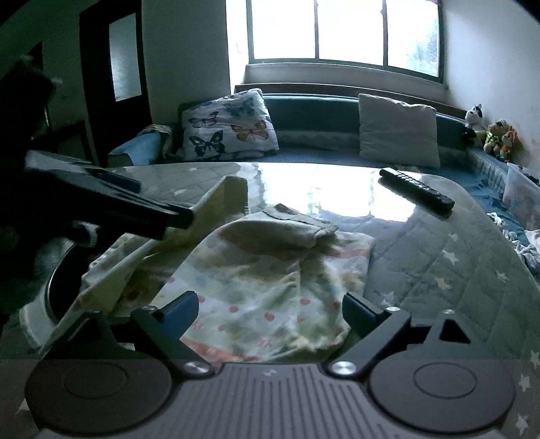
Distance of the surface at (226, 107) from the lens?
Somewhere near 153.5 centimetres.
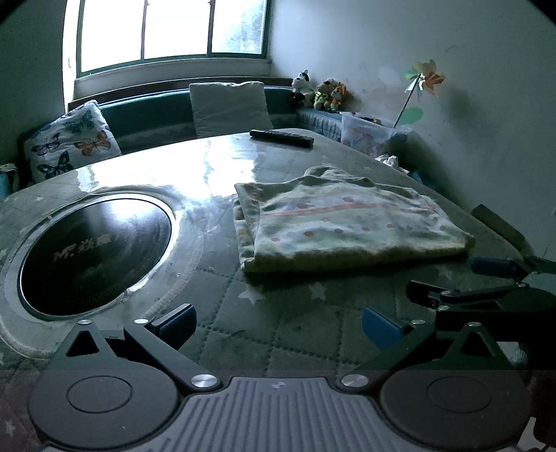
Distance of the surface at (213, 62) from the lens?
Somewhere near 210.0 centimetres.
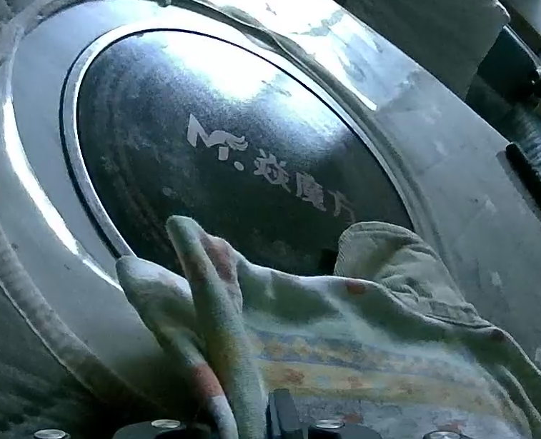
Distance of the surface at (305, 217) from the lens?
Somewhere near 27.7 centimetres.
